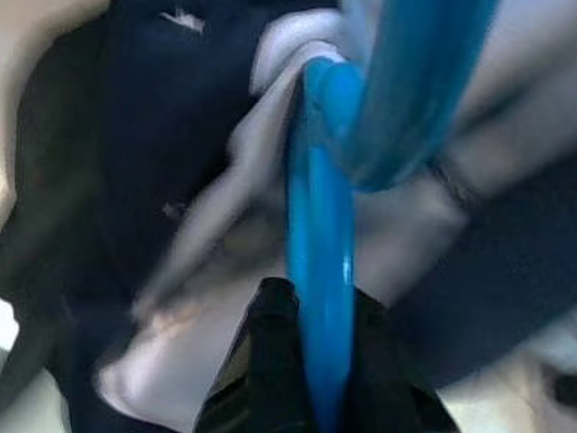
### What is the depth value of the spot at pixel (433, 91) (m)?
About 0.056 metres.

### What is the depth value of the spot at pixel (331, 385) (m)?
About 0.076 metres.

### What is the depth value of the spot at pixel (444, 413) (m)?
About 0.077 metres.

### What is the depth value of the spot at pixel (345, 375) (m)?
About 0.076 metres.

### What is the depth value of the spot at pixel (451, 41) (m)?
About 0.055 metres.

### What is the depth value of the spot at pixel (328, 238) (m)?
About 0.078 metres.

